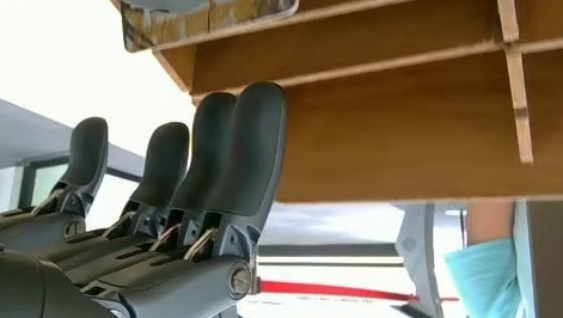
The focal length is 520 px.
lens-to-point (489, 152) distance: 0.196 m
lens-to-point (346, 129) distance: 0.218 m
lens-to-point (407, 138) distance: 0.209 m
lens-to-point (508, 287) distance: 0.850 m
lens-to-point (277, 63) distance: 0.175 m
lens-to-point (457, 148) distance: 0.201 m
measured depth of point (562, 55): 0.197 m
